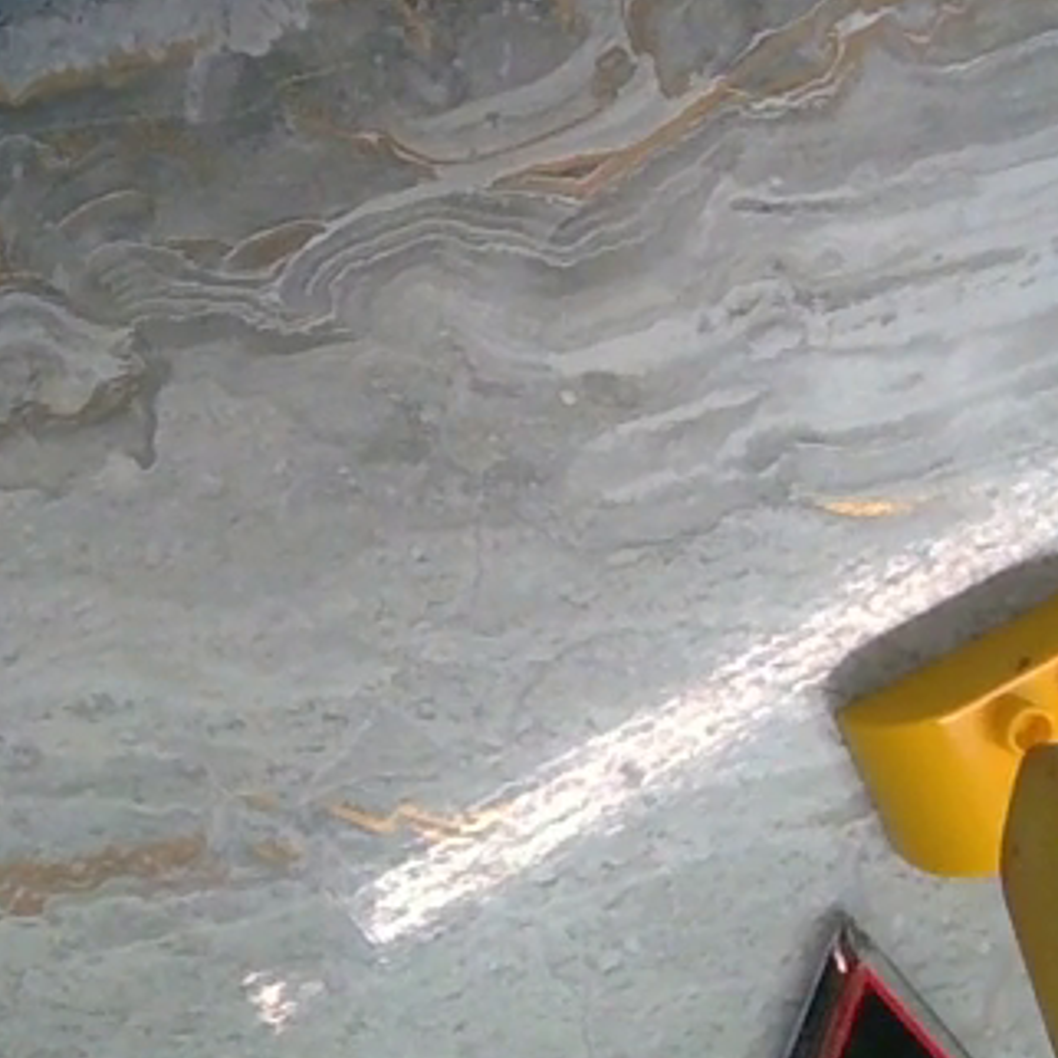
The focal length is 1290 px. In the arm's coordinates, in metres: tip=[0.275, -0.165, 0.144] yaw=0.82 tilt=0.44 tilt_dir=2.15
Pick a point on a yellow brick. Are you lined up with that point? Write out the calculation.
Yellow brick: pixel (1023, 708)
Going straight down, the gripper lands at: (352, 531)
Gap right in the image ≈ 0.113 m
Gap up in the image ≈ -0.029 m
Image right, in the arm's axes = (cos(yaw), sin(yaw)) = (cos(0.82), sin(0.82)) = (0.682, 0.731)
Image up, in the arm's axes = (-sin(yaw), cos(yaw)) = (-0.731, 0.682)
Move = gap right * image right + gap up * image up = 0.113 * (0.682, 0.731) + (-0.029) * (-0.731, 0.682) = (0.098, 0.063) m
Target = tip + move = (0.275, -0.165) + (0.098, 0.063) = (0.373, -0.102) m
Length of the move = sqrt(0.098^2 + 0.063^2) = 0.117 m
Lined up (within 0.02 m)? 0.117 >= 0.02, so no
